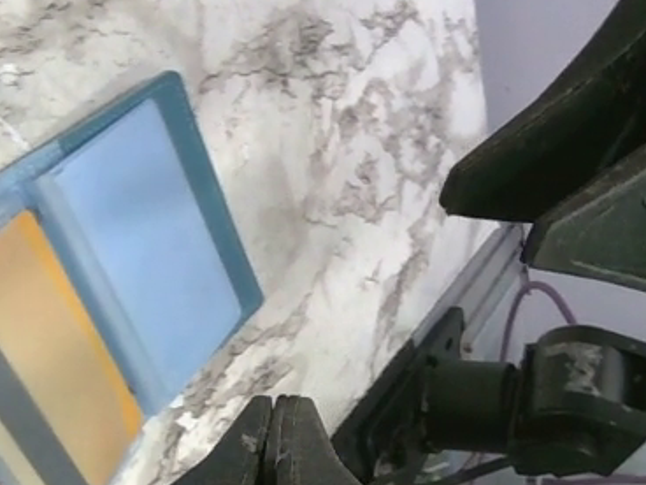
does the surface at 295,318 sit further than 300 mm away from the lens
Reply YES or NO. YES
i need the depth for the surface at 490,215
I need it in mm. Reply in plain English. Maybe 229 mm.
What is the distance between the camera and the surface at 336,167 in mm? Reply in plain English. Maybe 428 mm.
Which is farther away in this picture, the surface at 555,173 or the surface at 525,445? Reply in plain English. The surface at 525,445 is further away.
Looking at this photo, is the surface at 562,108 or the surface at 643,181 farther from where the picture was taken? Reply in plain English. Probably the surface at 562,108.
